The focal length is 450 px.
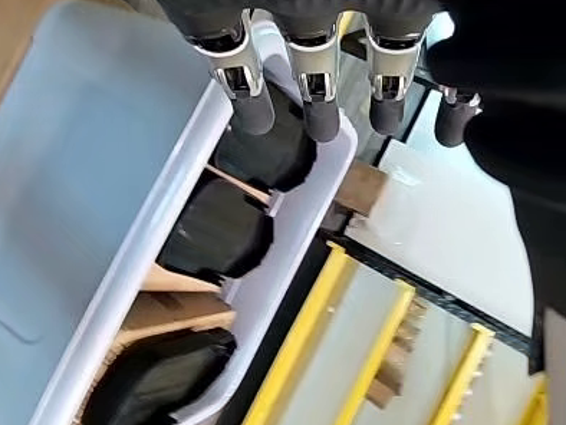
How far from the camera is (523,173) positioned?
56 millimetres

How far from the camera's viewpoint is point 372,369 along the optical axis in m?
1.373

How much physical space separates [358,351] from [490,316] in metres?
0.446

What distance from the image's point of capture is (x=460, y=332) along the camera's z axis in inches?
53.21

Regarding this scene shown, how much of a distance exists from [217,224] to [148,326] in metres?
0.134

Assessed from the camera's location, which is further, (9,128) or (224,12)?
(9,128)

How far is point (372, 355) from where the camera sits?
54.31 inches

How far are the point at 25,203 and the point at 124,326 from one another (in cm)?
14.1

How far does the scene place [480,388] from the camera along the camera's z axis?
1.321 meters

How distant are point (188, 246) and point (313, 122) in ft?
1.129

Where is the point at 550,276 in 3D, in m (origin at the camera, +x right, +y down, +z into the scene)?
(0.039, 0.009, 0.060)

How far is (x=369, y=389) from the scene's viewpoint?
1385 mm

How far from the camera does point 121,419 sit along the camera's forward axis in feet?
1.470

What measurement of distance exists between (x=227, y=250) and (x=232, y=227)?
0.032m

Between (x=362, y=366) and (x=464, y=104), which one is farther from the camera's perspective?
(x=362, y=366)

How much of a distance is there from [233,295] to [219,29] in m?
0.564

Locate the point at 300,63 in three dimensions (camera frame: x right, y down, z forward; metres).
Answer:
(0.006, -0.049, 0.150)

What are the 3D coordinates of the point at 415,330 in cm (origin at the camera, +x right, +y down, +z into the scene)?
(42.7, 38.1, 139.4)

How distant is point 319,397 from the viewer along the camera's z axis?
1481 millimetres

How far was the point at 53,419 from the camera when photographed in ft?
1.134

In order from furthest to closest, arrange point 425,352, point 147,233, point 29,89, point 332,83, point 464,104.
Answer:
1. point 425,352
2. point 29,89
3. point 147,233
4. point 332,83
5. point 464,104

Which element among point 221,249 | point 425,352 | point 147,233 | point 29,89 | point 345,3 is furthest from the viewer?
point 425,352
